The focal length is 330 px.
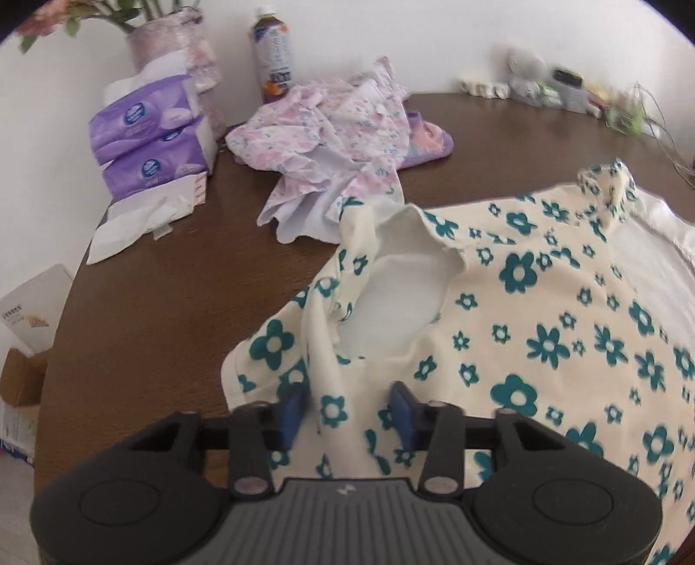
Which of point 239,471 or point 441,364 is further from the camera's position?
point 441,364

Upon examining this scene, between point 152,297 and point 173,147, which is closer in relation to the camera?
point 152,297

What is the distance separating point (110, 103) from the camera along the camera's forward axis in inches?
10.23

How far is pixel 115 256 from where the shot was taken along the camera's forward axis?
0.281 m

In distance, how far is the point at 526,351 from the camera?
0.174 m

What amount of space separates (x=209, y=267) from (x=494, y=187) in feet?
0.932

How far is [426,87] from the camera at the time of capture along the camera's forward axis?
1.720 feet

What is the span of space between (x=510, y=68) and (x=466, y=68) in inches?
4.74

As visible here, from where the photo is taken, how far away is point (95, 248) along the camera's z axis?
0.283 meters

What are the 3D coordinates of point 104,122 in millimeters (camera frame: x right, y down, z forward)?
(-285, -226, 246)

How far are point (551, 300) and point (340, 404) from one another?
0.542 ft

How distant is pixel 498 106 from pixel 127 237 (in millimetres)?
651

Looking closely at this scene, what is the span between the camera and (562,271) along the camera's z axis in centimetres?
20.6

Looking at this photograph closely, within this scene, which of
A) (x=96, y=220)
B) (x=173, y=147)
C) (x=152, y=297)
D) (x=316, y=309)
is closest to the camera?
(x=316, y=309)

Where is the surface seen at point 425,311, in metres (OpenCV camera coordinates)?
(0.049, -0.002, 0.198)

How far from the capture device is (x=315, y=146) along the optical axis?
32.9cm

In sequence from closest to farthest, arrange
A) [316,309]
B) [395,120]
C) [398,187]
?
1. [316,309]
2. [398,187]
3. [395,120]

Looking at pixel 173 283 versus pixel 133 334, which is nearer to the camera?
pixel 133 334

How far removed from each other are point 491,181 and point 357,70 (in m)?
0.382

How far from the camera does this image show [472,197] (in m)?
0.280

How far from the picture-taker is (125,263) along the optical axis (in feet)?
0.886

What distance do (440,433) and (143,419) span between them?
186mm

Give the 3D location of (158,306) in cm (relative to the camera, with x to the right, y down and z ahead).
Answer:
(-15.2, -0.7, 22.9)
